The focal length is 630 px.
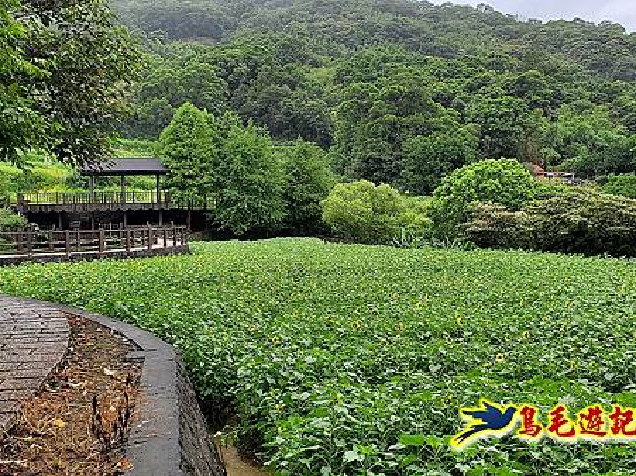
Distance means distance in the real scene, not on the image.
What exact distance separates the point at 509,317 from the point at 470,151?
35706 mm

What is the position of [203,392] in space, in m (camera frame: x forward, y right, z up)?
(5.23, -0.95, -1.28)

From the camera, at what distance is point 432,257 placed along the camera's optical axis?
17.6 m

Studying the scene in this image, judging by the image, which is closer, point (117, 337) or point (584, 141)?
point (117, 337)

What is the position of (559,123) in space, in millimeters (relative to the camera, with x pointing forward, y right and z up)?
(48951, 18517, 8828)

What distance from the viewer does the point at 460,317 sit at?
7.16 m

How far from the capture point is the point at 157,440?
325 cm

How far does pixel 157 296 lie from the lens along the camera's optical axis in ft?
28.4

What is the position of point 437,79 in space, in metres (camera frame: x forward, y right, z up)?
(55.26, 10.41, 13.79)

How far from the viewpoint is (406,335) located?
6300 millimetres

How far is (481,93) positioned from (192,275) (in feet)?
142

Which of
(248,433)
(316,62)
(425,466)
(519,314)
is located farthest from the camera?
(316,62)

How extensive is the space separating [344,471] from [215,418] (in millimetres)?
2318

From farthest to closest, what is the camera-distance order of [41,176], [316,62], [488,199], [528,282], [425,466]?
1. [316,62]
2. [41,176]
3. [488,199]
4. [528,282]
5. [425,466]

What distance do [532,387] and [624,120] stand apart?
50744mm

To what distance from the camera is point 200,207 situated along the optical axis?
36.4m

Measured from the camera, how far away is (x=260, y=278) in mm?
11168

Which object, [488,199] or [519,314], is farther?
[488,199]

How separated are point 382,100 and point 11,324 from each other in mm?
41828

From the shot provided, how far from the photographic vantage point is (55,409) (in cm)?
381

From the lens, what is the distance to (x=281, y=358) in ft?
16.4

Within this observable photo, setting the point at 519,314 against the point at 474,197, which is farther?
the point at 474,197

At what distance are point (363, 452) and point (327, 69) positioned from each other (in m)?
71.5
